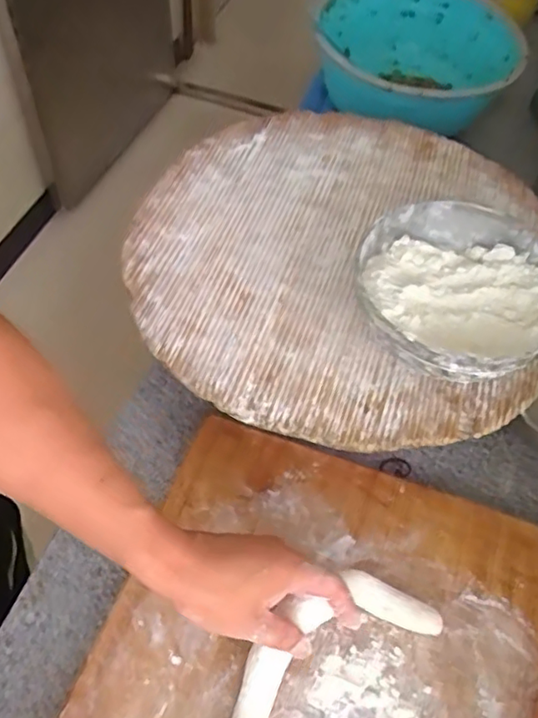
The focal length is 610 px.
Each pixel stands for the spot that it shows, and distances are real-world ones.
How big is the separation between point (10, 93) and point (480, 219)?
4.561ft

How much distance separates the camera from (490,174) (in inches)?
26.70

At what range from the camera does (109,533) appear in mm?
399

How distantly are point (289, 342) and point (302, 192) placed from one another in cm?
20.2

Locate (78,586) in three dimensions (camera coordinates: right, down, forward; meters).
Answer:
(-0.166, 0.198, 0.526)

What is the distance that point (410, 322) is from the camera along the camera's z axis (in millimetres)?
471

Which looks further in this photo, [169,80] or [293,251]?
[169,80]

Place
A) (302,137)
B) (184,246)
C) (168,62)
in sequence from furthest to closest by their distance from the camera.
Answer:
(168,62), (302,137), (184,246)

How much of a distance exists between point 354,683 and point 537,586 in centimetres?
18.2

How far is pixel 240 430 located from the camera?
0.59 meters

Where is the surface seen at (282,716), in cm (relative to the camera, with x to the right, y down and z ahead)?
(1.0, 27.3, 45.6)

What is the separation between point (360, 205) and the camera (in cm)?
65.0

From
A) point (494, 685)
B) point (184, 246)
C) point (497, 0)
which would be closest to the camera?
point (494, 685)

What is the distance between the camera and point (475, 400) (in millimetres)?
515

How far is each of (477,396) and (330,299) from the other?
155 millimetres

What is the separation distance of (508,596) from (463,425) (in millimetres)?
155

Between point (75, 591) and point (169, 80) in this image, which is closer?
point (75, 591)

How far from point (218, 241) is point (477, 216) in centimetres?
24.2

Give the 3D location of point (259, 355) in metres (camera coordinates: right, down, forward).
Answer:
(-0.008, -0.003, 0.529)

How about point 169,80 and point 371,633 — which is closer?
point 371,633

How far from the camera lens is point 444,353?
44.3cm

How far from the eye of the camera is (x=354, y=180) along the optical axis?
669 mm

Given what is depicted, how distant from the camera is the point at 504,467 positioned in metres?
0.61
